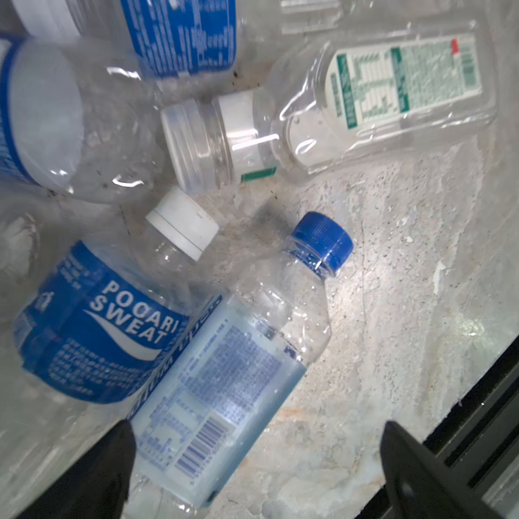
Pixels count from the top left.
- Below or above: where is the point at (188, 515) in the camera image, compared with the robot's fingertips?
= below
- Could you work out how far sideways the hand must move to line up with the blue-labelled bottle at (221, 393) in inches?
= left 0.6
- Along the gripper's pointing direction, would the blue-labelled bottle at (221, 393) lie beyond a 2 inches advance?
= no
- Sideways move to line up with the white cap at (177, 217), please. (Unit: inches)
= left 1.3
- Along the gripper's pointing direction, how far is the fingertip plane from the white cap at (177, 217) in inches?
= 2.6
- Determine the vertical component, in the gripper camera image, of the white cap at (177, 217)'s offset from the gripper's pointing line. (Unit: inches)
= up 1.9
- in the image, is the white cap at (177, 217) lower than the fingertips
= no
